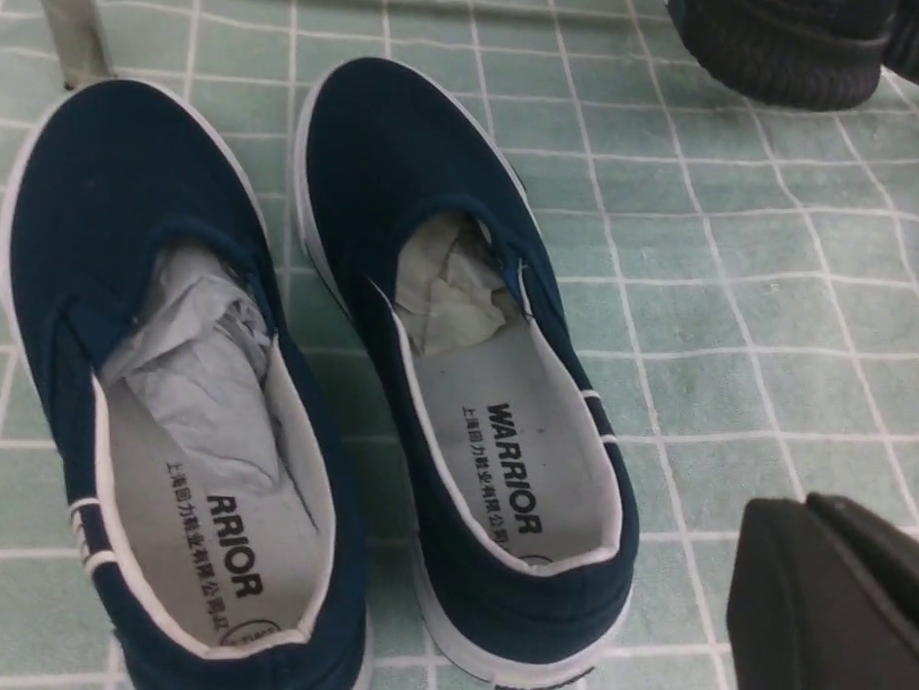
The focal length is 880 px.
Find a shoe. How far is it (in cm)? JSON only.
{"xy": [216, 521], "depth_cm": 27.3}
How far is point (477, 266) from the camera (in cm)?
31.4
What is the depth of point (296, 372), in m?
0.262
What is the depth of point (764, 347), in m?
0.375
